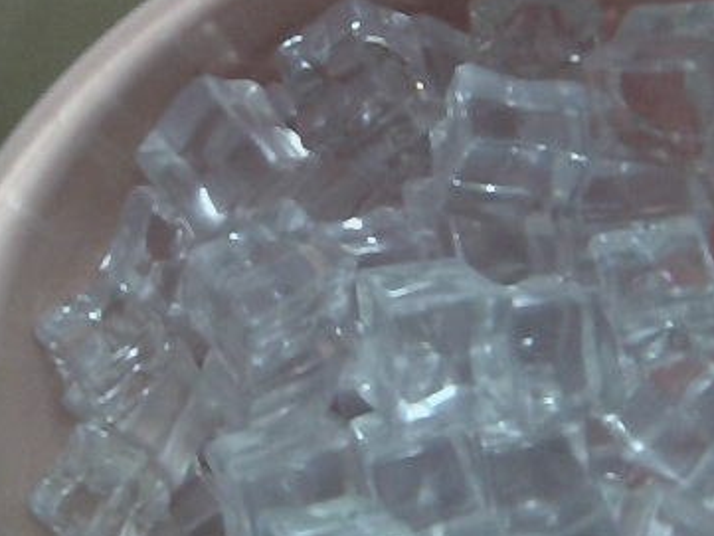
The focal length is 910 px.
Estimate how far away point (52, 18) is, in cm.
21.5
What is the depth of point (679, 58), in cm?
16.3
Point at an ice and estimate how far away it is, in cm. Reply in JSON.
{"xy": [671, 72], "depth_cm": 16.4}
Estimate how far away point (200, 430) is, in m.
0.174
